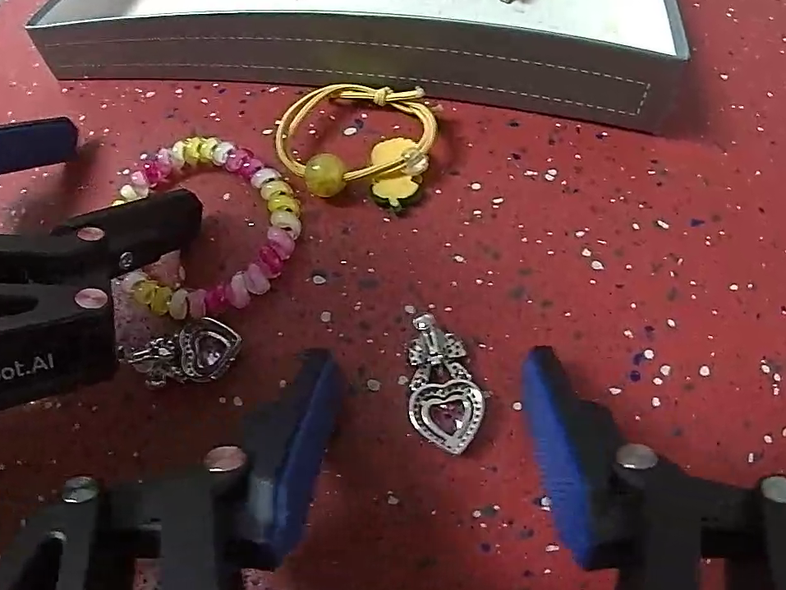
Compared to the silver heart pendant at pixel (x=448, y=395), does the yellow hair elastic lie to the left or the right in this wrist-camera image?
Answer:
Left
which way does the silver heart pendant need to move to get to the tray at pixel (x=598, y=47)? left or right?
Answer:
Right
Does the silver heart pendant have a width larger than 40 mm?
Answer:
Nope
